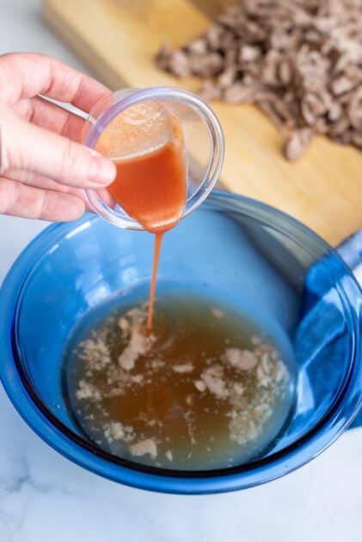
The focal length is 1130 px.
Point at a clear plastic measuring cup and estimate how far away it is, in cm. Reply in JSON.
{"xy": [153, 137], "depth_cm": 60.3}
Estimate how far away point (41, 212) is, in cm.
65.4
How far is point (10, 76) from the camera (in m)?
0.638
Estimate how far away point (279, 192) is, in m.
0.805
